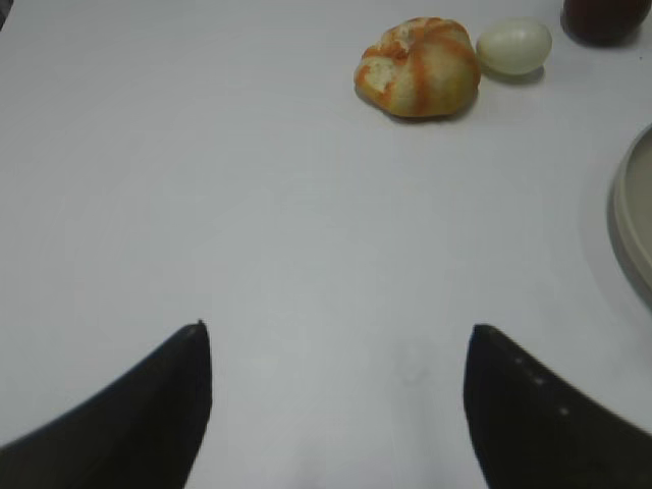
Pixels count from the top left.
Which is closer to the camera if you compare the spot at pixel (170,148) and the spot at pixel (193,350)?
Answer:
the spot at pixel (193,350)
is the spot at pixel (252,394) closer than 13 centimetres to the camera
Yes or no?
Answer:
no
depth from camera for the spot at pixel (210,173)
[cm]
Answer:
40.2 centimetres
